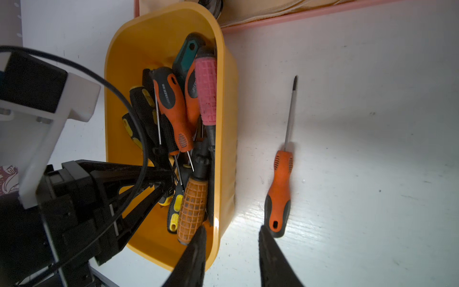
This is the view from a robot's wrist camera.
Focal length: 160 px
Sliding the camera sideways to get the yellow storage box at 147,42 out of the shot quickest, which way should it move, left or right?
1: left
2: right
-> 2
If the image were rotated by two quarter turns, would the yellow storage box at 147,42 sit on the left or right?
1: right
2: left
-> 1
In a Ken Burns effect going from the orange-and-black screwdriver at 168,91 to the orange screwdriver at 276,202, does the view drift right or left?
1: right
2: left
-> 1
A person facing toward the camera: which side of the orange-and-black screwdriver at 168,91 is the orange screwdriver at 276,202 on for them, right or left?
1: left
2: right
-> 1
